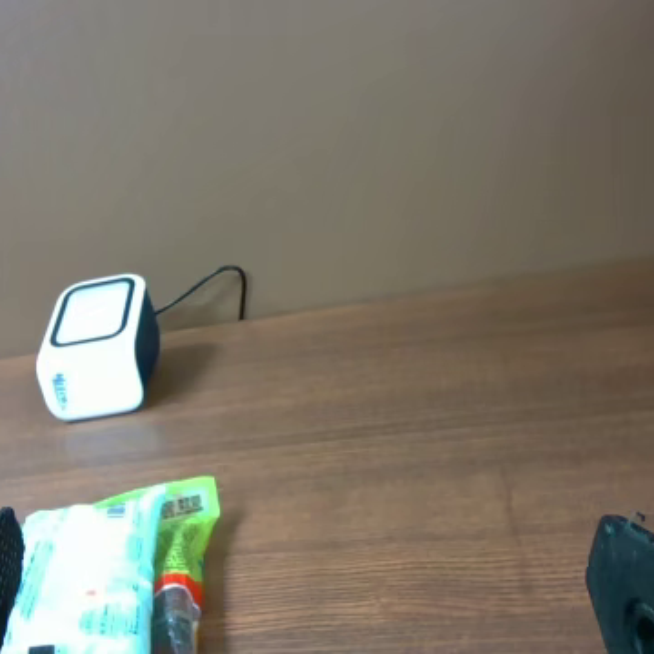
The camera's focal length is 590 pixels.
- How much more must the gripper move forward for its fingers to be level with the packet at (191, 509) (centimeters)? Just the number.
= 19.8
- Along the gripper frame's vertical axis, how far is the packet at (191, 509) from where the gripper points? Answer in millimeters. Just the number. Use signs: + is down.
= +172
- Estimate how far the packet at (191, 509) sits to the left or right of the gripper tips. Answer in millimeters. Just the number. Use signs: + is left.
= +68
